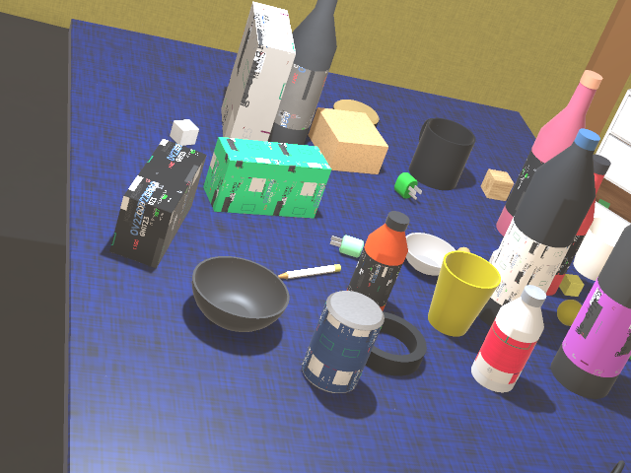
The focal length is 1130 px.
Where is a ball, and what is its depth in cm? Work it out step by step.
Pixel: (568, 311)
Edges: (562, 322), (573, 300)
Apparent size = √((573 - 562)² + (322 - 300)²) = 25 px
Actual size ≈ 3.7 cm
Distance = focal length × actual size / apparent size = 1130 × 3.7 / 25 = 167.2 cm
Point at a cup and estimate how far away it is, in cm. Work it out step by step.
Pixel: (459, 296)
Edges: (432, 327), (481, 257)
Apparent size = √((481 - 432)² + (327 - 257)²) = 85 px
Actual size ≈ 11.9 cm
Distance = focal length × actual size / apparent size = 1130 × 11.9 / 85 = 158.2 cm
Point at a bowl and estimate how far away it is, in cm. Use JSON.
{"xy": [427, 252], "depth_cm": 173.0}
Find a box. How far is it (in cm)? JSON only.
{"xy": [348, 141], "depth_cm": 185.1}
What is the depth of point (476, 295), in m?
1.53
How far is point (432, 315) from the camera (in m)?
1.58
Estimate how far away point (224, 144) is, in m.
1.64
